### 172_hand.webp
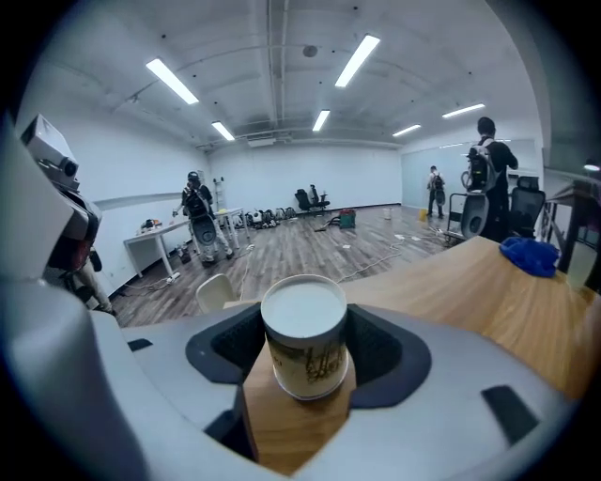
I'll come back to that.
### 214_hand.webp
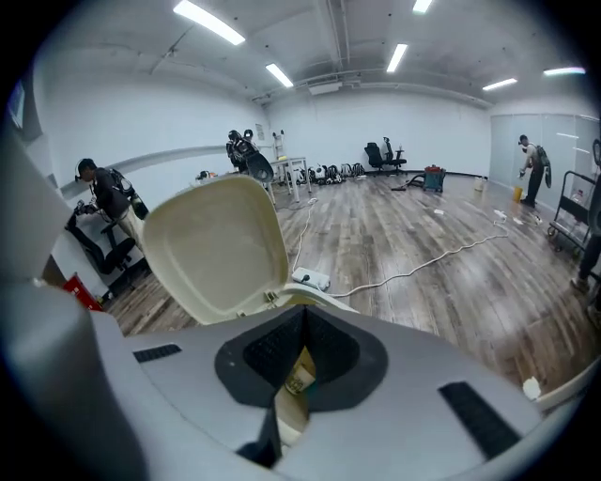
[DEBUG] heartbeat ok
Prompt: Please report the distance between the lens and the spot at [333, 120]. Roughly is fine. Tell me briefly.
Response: 3.8 meters, roughly.

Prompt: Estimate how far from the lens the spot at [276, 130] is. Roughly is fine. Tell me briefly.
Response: Estimated at 4.4 meters.

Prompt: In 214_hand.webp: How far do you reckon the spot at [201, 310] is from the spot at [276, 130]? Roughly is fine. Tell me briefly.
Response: It's about 5.9 meters.

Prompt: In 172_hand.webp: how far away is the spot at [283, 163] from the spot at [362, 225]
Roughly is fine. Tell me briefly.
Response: I get 3.7 meters.

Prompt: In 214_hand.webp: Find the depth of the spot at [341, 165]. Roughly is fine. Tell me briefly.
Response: Close to 4.4 meters.

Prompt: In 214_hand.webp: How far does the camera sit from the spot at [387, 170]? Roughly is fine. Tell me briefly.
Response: About 4.1 meters.

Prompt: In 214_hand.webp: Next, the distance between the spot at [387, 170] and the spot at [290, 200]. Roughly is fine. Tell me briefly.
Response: 3.7 meters

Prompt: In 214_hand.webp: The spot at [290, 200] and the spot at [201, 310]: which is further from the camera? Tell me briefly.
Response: The spot at [290, 200] is deeper.

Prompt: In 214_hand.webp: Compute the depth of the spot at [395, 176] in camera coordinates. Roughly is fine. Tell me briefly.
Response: Maybe 3.4 meters.

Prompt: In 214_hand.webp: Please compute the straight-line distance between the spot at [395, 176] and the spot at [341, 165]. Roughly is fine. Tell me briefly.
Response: roughly 1.8 meters

